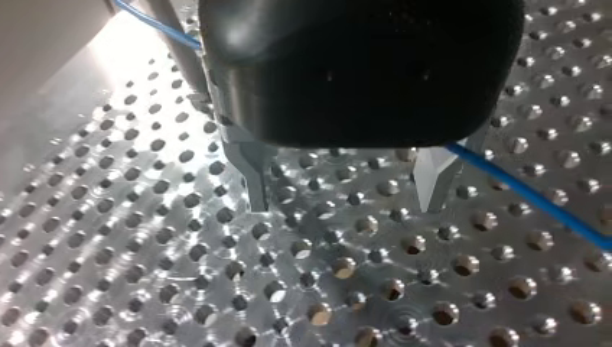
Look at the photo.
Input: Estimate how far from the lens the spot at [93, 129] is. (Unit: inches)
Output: About 9.7 inches.
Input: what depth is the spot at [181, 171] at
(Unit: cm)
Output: About 21.7 centimetres.
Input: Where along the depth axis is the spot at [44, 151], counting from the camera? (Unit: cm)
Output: Approximately 24.5 centimetres.
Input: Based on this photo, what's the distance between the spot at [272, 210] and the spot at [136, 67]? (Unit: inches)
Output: About 5.7 inches, straight-line.
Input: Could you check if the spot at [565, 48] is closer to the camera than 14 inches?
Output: Yes.
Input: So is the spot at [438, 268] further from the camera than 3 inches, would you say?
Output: Yes.
